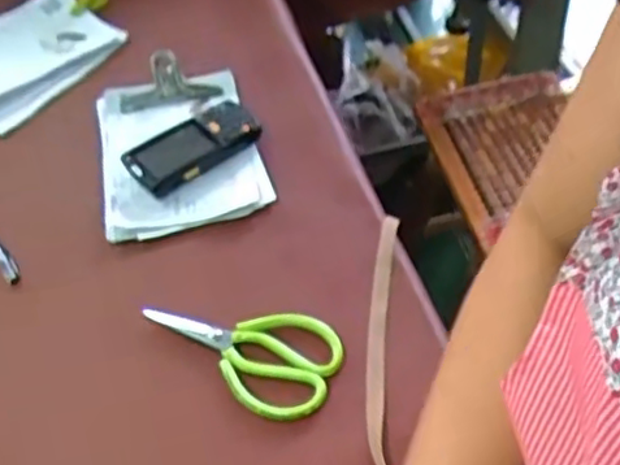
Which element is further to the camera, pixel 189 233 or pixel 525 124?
pixel 525 124

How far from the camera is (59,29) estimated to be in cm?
107.4

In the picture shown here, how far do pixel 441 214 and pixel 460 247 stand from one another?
9.8cm

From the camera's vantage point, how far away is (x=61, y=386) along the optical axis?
2.662ft

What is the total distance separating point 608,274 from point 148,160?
69.1cm

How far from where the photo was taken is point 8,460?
821 mm

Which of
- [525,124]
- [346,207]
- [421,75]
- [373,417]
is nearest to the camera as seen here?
[373,417]

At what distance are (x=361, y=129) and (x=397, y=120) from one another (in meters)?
0.091

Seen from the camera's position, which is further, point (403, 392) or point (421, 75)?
point (421, 75)

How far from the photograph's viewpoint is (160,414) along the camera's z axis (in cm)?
71.8

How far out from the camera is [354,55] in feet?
7.364

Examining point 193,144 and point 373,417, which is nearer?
point 373,417

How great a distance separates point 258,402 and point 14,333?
26.0cm

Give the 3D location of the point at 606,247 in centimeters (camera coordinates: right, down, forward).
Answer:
(9.8, 0.5, 24.7)

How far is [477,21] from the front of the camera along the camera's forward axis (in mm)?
1613

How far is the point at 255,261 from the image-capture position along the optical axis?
0.815m

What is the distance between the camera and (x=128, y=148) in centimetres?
89.3

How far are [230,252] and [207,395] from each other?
16.8 cm

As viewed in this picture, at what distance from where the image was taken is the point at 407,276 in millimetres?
774

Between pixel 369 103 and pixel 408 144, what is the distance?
167 mm

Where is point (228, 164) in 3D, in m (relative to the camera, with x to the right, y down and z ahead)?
(-0.088, -0.074, 0.877)

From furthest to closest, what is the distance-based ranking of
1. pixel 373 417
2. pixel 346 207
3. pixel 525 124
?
pixel 525 124, pixel 346 207, pixel 373 417

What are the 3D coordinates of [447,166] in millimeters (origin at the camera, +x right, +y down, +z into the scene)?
(209, -99, 1161)
